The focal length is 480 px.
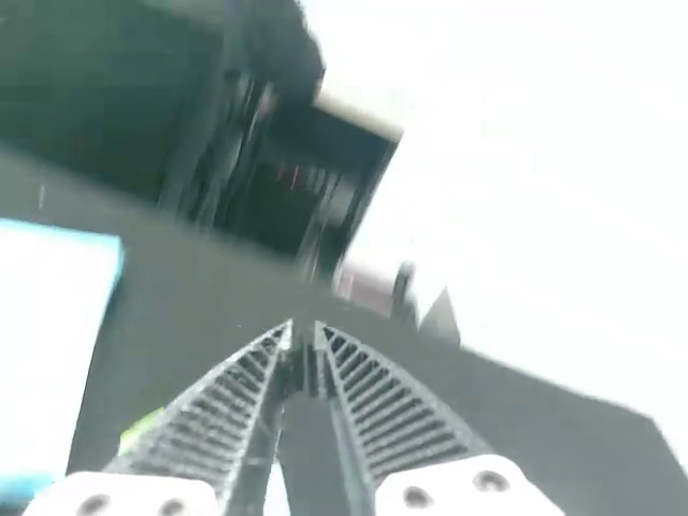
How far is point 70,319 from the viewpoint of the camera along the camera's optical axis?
1.136 feet

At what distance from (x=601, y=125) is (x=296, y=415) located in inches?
42.12

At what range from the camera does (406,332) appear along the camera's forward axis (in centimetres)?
51.7

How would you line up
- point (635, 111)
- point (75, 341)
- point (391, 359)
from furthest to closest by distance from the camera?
point (635, 111) > point (391, 359) > point (75, 341)

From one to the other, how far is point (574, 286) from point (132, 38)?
107.8 cm

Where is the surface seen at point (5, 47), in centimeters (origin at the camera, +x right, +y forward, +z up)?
(-41.1, 57.0, 25.0)

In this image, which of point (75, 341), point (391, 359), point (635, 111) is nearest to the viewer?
point (75, 341)

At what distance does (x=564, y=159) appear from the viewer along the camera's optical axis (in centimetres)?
118.7

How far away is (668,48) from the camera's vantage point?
102.9 centimetres

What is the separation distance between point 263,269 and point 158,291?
4.55 inches

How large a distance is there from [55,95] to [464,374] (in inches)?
23.61

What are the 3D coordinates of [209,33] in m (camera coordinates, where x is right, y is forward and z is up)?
(-0.180, 0.611, 0.282)

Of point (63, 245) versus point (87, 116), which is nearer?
point (63, 245)

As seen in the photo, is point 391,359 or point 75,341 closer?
point 75,341

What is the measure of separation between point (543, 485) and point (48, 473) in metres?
0.371

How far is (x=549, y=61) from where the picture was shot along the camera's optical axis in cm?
116.3

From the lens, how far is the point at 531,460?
0.435m

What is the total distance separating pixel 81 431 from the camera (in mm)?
295

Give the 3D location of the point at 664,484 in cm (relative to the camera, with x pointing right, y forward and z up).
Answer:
(31.5, 48.6, -22.7)

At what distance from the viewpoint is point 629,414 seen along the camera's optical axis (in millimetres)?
565

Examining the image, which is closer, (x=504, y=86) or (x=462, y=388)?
(x=462, y=388)

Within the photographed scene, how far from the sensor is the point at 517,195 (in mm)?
1269

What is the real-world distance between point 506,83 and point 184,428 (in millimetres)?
1306
